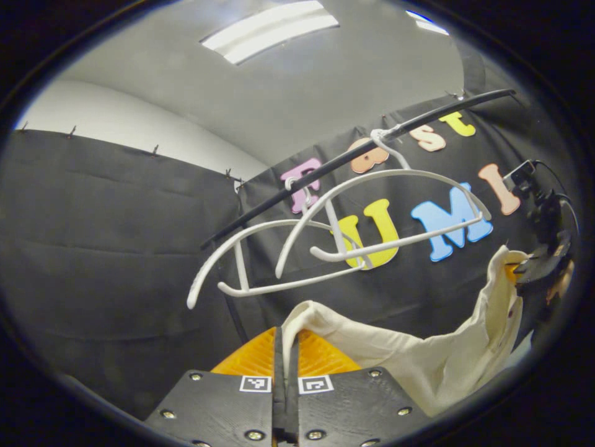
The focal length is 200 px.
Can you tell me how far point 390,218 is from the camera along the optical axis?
0.82m

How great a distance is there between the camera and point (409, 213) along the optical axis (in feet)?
2.51

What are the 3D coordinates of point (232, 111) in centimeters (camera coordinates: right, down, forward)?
(-69.1, -141.1, 178.2)

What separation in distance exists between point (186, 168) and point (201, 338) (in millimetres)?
1118

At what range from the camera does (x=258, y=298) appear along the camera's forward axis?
96.6cm

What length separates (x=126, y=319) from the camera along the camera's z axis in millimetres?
442

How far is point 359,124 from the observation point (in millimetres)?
1048

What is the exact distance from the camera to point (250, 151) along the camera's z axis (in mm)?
2411

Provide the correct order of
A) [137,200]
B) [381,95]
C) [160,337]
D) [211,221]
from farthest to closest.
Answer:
[381,95]
[211,221]
[137,200]
[160,337]

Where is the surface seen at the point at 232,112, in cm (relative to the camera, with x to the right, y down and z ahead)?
(-69.4, -140.9, 179.4)

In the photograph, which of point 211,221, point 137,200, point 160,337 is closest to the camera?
point 160,337

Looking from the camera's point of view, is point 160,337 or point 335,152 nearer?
point 160,337

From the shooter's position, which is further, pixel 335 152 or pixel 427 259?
pixel 335 152

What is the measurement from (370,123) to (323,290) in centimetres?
108.8

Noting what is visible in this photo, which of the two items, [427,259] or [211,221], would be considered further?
[211,221]

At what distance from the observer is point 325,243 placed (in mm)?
907

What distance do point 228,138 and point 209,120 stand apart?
0.38 metres

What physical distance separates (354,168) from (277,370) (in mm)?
1063

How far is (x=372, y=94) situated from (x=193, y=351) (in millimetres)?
2944

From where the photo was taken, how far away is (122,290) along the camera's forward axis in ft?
1.62

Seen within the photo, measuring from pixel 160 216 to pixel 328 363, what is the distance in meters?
0.99

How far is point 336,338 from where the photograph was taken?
13.5 cm

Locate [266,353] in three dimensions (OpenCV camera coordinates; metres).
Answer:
(-0.017, 0.089, 0.095)
